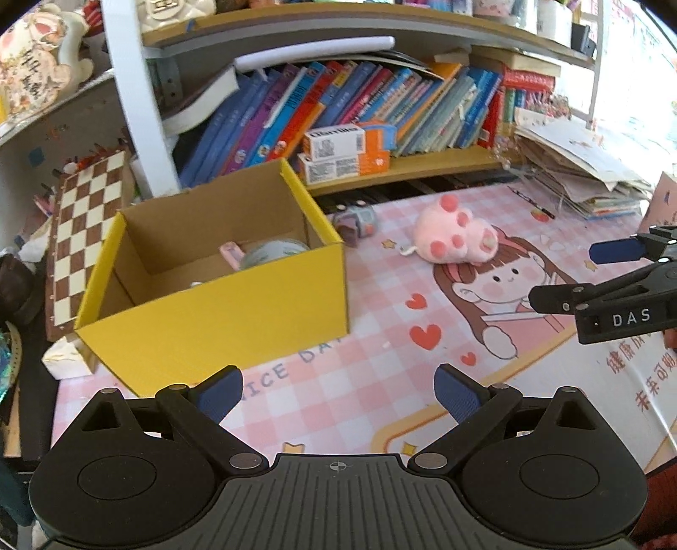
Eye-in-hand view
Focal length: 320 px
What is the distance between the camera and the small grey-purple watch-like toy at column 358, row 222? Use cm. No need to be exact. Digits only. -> 42
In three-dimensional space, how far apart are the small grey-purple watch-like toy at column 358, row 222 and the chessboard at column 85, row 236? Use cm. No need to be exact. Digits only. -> 39
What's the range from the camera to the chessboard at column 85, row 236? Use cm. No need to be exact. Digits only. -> 33
